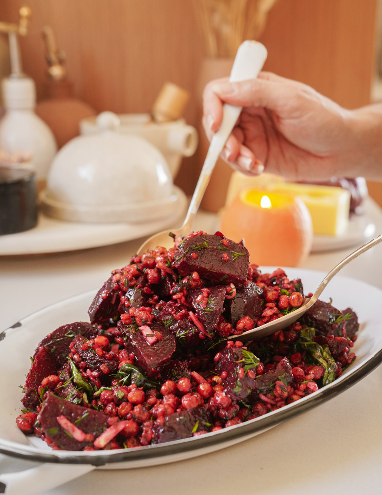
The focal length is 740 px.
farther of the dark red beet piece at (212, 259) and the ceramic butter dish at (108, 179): ceramic butter dish
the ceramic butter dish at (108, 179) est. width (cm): 13
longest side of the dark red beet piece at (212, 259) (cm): 5
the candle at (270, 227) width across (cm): 9
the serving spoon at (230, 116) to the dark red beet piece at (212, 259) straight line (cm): 23
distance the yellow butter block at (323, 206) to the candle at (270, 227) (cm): 12
